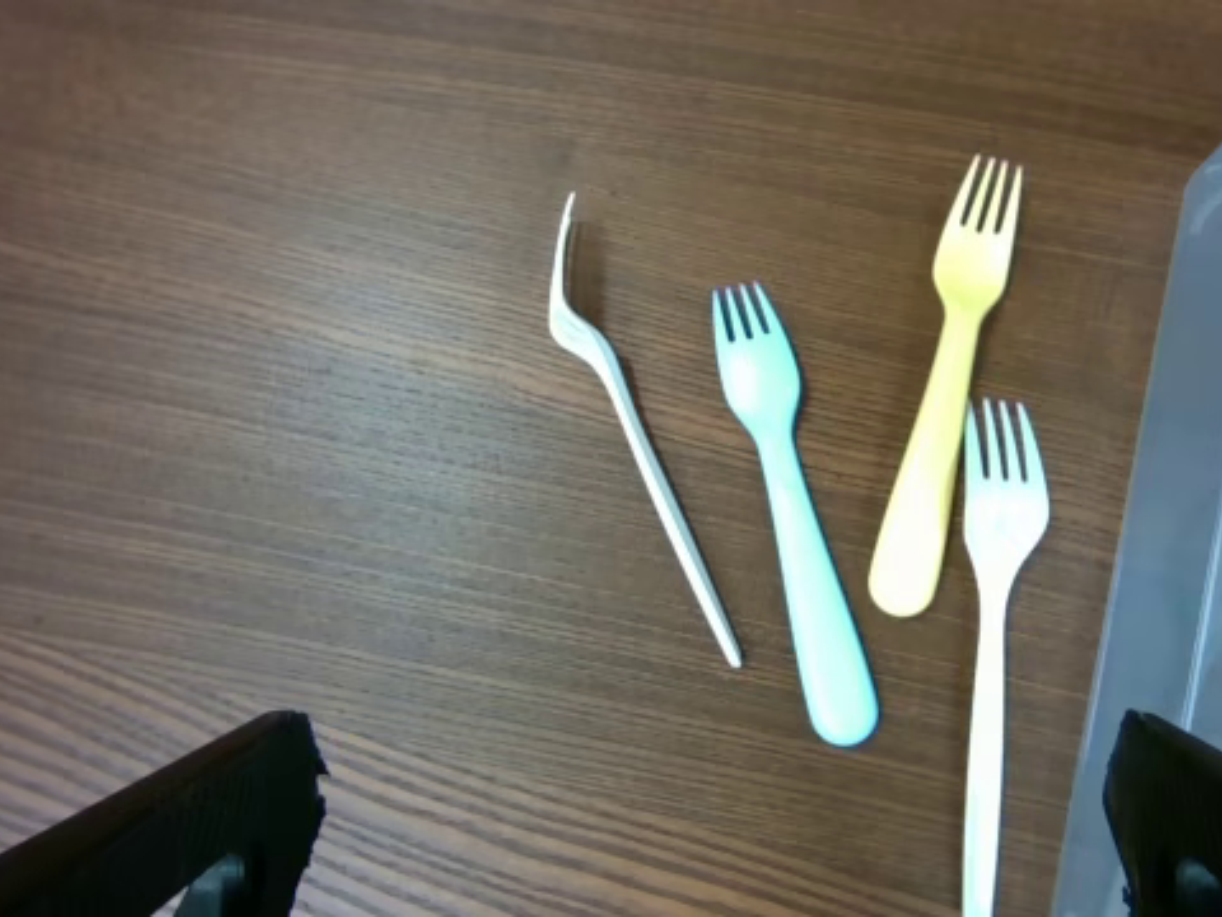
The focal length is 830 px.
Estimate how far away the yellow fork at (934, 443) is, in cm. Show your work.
True span ≈ 16.6 cm
Opposite edges: (899, 616), (993, 159)
Span in pixels = √((993 - 899)² + (616 - 159)²) = 467 px
Distance from the camera = focal length × true span / span in pixels = 830 × 16.6 / 467 = 29.5 cm
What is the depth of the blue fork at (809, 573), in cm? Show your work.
True span ≈ 15.7 cm
Opposite edges: (738, 288), (852, 745)
Span in pixels = √((852 - 738)² + (745 - 288)²) = 471 px
Distance from the camera = focal length × true span / span in pixels = 830 × 15.7 / 471 = 27.7 cm
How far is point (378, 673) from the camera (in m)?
0.271
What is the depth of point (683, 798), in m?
0.263
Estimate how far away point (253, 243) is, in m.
0.297
